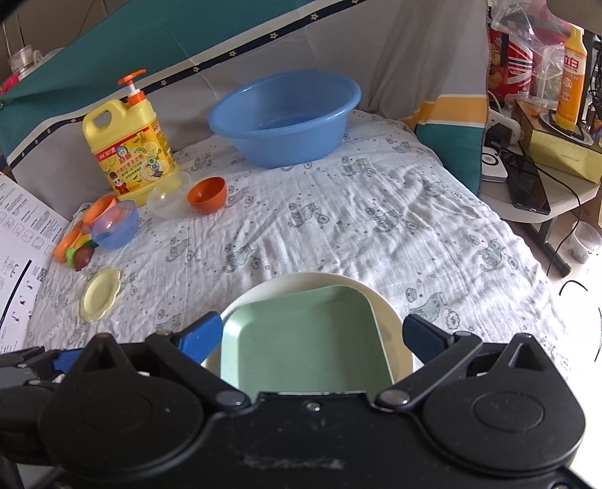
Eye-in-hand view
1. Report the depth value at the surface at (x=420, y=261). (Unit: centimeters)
I'd estimate 28.4 centimeters.
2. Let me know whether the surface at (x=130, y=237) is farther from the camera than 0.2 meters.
yes
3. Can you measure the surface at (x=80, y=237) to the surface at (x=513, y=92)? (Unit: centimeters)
About 111.7 centimeters.
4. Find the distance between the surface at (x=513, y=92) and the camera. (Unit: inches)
Somewhere near 20.9 inches.
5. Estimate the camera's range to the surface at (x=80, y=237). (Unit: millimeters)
Depth: 434 millimeters.
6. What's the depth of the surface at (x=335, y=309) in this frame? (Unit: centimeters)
Looks like 25.6 centimeters.
